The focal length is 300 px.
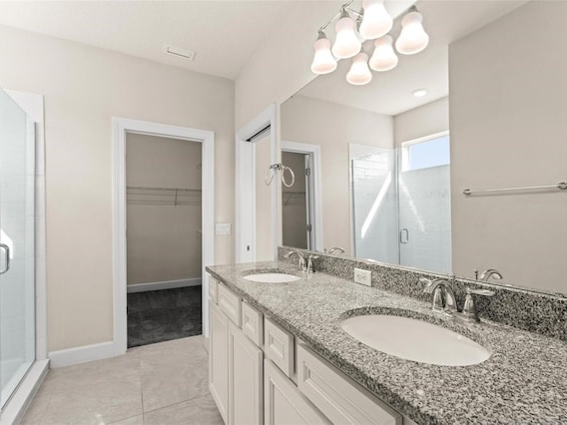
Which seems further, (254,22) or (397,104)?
(254,22)

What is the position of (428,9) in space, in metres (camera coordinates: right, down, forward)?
(0.58, -0.81, 1.17)

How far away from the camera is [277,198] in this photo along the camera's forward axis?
2307mm

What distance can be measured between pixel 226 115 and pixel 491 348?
3.01m

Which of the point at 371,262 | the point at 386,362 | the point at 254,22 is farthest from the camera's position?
the point at 254,22

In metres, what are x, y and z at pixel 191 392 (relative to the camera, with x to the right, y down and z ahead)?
(-0.62, 1.22, 2.02)

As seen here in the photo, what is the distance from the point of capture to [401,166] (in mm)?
1288

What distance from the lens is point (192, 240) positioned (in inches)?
200

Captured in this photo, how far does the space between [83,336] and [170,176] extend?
2903mm

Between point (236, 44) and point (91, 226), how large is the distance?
2.00 metres

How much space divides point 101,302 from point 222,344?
1.56 meters

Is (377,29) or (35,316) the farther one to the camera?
(35,316)

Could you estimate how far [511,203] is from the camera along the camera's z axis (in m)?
0.89

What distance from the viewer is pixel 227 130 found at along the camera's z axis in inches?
124

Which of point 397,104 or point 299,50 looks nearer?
point 397,104

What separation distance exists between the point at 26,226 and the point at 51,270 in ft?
1.31

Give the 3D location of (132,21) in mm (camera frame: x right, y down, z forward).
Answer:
(-1151, -1459, 2285)

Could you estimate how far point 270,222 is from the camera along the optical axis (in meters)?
2.62

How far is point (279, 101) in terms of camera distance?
7.38ft

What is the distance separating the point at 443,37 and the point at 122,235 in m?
2.70

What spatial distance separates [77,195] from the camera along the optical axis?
2.52 metres

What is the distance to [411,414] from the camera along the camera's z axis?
514 millimetres

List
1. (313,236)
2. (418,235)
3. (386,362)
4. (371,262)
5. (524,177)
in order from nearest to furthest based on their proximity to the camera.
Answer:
(386,362) < (524,177) < (418,235) < (371,262) < (313,236)
